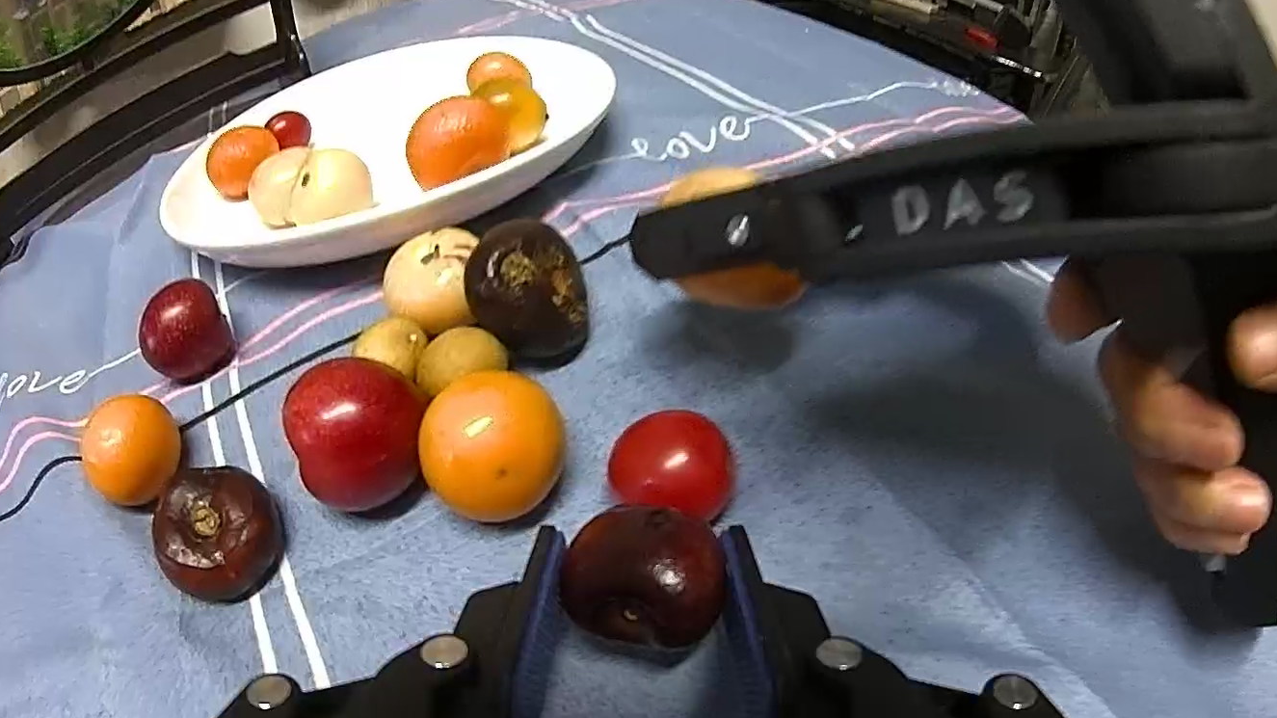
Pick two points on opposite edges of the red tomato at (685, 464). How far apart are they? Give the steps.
True size ≈ 3.1 cm
Edges: (612, 448), (735, 475)
Size in pixels = √((735 − 612)² + (475 − 448)²) = 126 px
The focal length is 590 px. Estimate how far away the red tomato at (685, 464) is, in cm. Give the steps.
Depth = focal length × true size ÷ size in pixels = 590 × 3.1 ÷ 126 = 14.5 cm
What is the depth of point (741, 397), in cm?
17.9
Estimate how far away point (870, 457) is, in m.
0.16
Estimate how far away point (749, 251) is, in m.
0.12
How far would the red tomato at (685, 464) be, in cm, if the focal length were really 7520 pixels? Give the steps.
Depth = focal length × true size ÷ size in pixels = 7520 × 3.1 ÷ 126 = 185.0 cm
